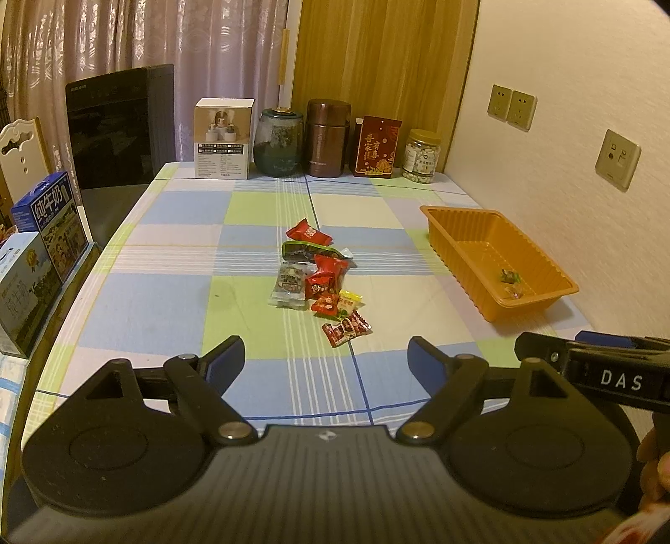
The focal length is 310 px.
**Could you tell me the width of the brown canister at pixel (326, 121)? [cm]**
Just about 10.6 cm.

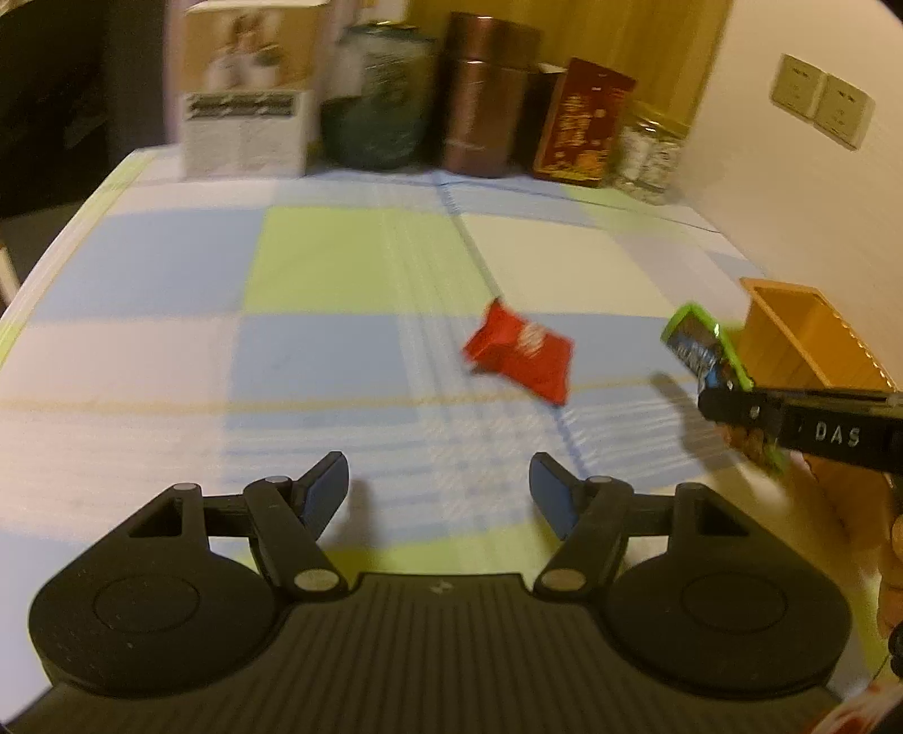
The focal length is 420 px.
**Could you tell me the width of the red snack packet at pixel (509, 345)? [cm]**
Just about 3.6 cm.

